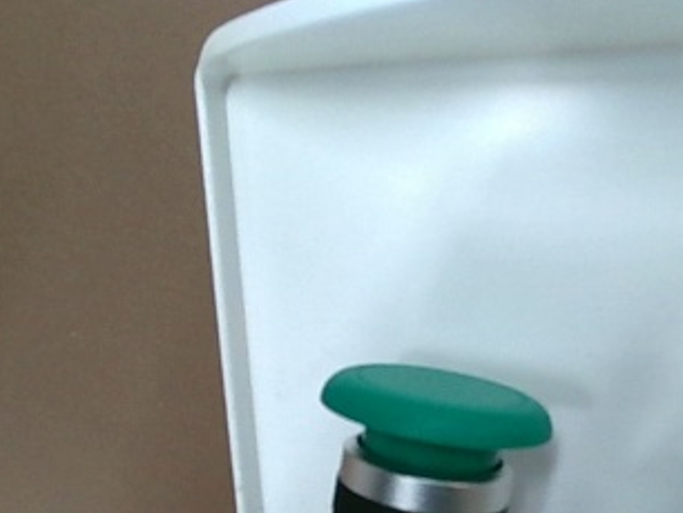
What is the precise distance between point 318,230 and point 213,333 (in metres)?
0.096

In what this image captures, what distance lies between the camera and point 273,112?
186 mm

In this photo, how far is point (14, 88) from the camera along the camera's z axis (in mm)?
284

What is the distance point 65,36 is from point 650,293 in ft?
0.634

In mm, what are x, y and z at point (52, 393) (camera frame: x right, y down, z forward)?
(-95, 46, 294)

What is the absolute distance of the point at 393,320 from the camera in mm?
186

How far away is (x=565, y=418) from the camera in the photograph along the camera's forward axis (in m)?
0.177

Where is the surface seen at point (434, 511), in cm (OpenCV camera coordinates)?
(1.5, 4.1, 13.6)

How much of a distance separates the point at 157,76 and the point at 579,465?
0.168 metres

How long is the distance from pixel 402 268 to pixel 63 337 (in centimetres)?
15.0

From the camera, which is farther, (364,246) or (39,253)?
(39,253)

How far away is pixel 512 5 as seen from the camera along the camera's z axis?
0.421ft

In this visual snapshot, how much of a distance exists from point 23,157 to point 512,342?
17.8cm

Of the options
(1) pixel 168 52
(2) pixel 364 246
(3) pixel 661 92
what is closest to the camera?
(3) pixel 661 92

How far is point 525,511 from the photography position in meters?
0.184

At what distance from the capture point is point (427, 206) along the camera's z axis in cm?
17.8

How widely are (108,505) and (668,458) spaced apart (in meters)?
0.195

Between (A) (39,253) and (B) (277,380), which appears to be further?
(A) (39,253)

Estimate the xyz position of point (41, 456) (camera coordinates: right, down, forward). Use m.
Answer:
(-0.101, 0.068, 0.299)

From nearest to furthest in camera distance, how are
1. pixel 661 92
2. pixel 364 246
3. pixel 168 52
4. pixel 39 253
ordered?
pixel 661 92 → pixel 364 246 → pixel 168 52 → pixel 39 253

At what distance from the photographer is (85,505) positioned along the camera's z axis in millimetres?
296

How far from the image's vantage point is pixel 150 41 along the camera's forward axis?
10.55 inches

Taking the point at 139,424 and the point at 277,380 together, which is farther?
the point at 139,424
